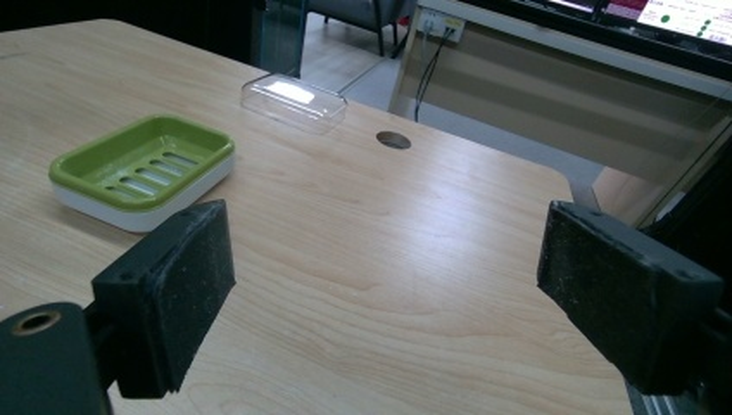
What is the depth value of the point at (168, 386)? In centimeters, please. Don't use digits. seven centimetres
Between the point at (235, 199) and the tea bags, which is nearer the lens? no tea bags visible
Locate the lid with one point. (296, 102)
